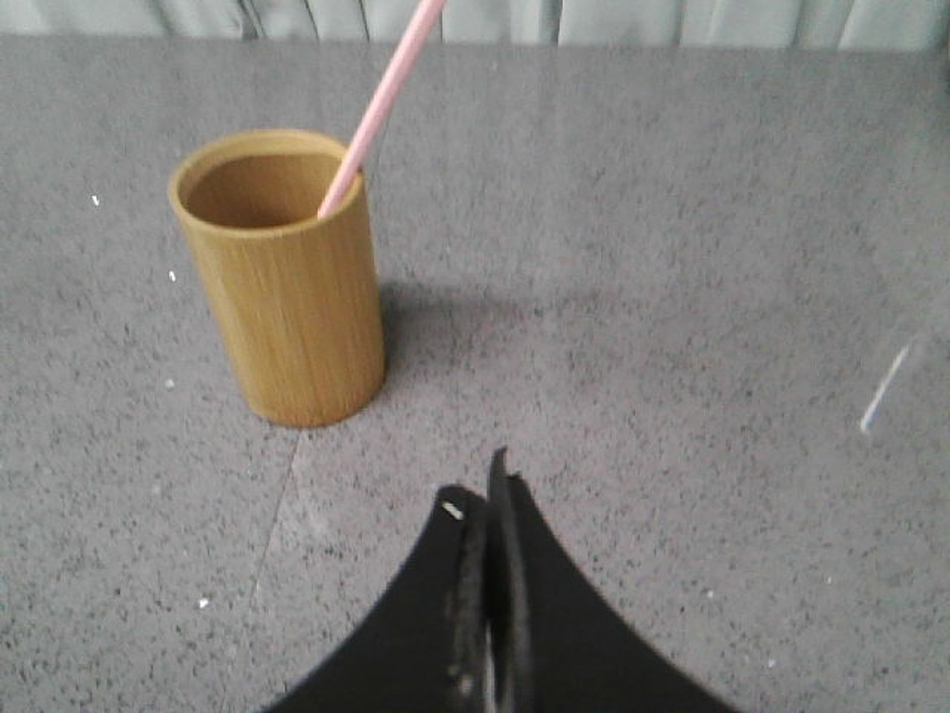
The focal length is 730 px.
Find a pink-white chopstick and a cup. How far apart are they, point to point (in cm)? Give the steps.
Pink-white chopstick: at (407, 45), depth: about 26.9 cm
Cup: at (288, 278), depth: about 30.5 cm
Gap in the image plane: about 9.8 cm
Depth gap = 30.5 - 26.9 = 3.6 cm
Straight-line distance = sqrt(gap in the image plane^2 + depth gap^2) = sqrt(9.8^2 + 3.6^2) = 10.4 cm
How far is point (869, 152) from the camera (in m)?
0.55
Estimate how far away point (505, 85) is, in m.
0.63
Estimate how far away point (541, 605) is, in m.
0.08
